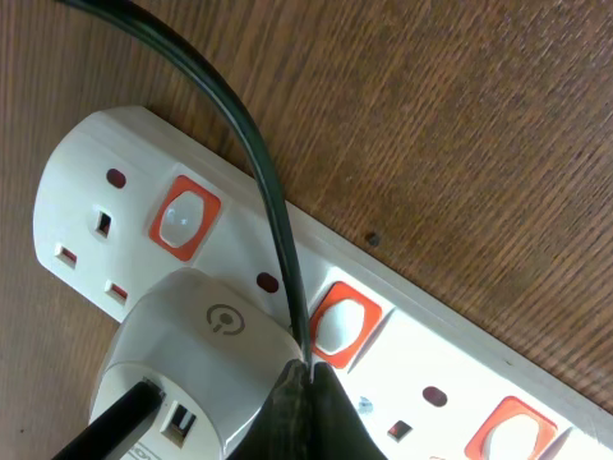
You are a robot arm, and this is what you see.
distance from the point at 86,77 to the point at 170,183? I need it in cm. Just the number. 6.3
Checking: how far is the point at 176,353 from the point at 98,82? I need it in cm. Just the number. 10.6
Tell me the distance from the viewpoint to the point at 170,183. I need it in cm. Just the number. 12.2
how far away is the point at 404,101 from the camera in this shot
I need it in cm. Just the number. 11.3
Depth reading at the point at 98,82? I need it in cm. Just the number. 14.7
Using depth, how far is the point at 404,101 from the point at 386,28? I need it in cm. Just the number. 1.9
